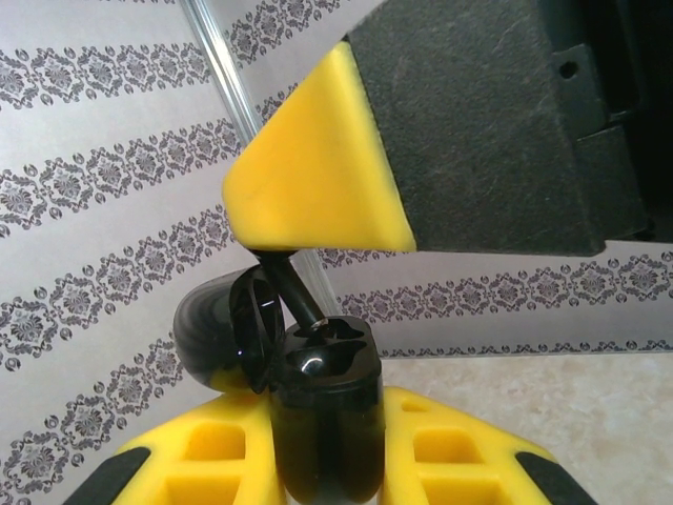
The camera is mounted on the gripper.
<question>Quick one: depth of the black earbud at (297, 298)? Roughly is fine. Tell me briefly.</question>
<answer>The depth is 9 centimetres.</answer>
<question>Tell me how far into the scene the black charging case at (321, 422) sits, measured from the camera. Roughly is fine. Tell me briefly.</question>
<answer>That's 7 centimetres.</answer>
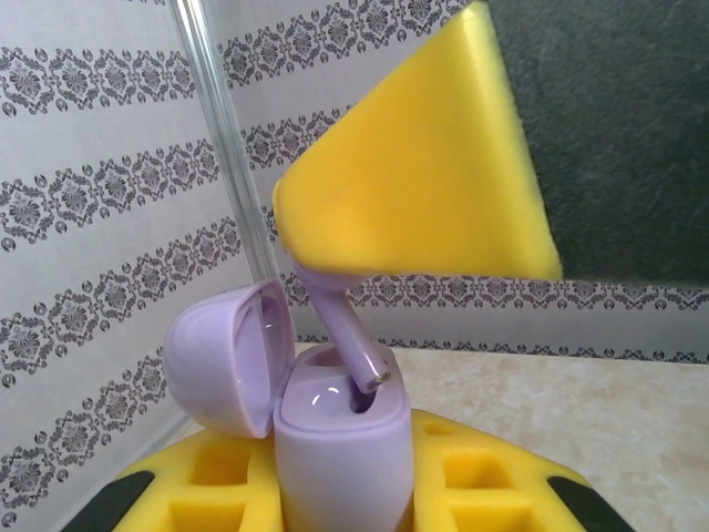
<question>Quick one: depth of the surface at (203, 392)? Roughly is fine. Tell me briefly.</question>
<answer>The depth is 7 centimetres.</answer>
<question>Tell me how far into the scene the case lid at (227, 355) sits, measured from the camera. Roughly is fine. Tell me briefly.</question>
<answer>That's 7 centimetres.</answer>
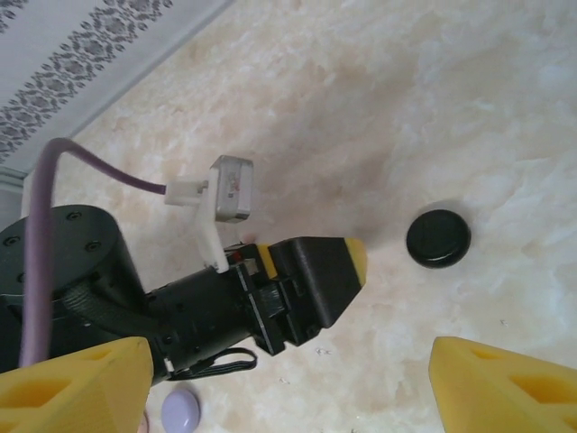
<question>Quick one: depth of the case at (438, 238)? Roughly is fine. Tell me briefly.</question>
<answer>The depth is 27 centimetres.</answer>
<question>Tell me how far into the scene the surface at (573, 305) sits, measured from the camera. Roughly is fine. Tell me briefly.</question>
<answer>That's 24 centimetres.</answer>
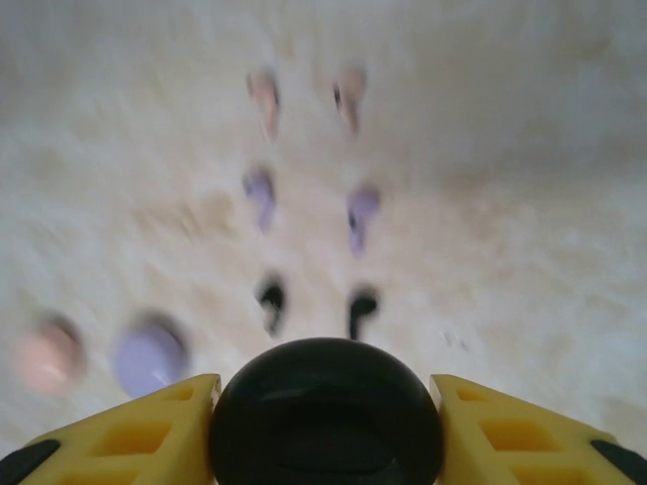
<question>Quick one: depth of the earbuds at (261, 193)? Roughly is fine. Tell me briefly.</question>
<answer>The depth is 23 centimetres.</answer>
<question>Tell me how far into the scene the surface at (200, 23) sits, measured from the camera. Roughly is fine. Tell me briefly.</question>
<answer>That's 24 centimetres.</answer>
